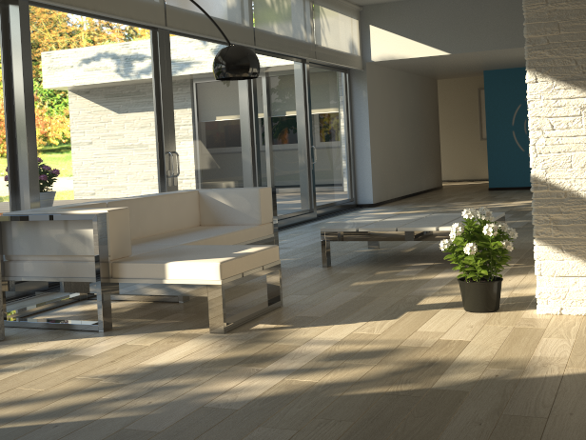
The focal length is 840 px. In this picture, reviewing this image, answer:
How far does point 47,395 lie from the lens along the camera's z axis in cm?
339

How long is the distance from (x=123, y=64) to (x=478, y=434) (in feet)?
16.6

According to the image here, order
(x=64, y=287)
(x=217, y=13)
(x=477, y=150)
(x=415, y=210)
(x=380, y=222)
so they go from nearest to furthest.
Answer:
1. (x=64, y=287)
2. (x=380, y=222)
3. (x=217, y=13)
4. (x=415, y=210)
5. (x=477, y=150)

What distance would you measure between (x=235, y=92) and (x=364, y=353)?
5.47m

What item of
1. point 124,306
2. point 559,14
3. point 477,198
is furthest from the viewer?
point 477,198

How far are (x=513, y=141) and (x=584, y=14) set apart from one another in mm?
11343

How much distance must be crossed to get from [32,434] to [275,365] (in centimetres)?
114

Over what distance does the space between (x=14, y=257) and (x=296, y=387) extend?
2288 millimetres

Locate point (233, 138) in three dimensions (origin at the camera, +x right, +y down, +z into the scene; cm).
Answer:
(-63, -86, 882)

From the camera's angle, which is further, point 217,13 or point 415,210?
point 415,210

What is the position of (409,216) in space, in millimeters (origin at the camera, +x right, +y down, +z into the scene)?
(1001, -32, 7315)

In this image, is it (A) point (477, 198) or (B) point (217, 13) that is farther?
(A) point (477, 198)

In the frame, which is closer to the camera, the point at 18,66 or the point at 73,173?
the point at 18,66

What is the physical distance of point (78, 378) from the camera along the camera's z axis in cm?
363

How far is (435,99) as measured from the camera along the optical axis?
16.8 meters

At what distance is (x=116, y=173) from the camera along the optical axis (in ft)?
22.4

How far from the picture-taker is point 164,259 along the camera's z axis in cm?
459

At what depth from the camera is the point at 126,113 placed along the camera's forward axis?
6984 mm

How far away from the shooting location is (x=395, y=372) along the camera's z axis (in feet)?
11.5

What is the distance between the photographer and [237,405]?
3155 millimetres

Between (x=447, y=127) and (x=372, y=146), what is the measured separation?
7184 millimetres

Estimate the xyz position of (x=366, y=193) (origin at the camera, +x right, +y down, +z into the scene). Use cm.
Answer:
(112, -40, 1289)

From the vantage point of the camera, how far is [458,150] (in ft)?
64.2
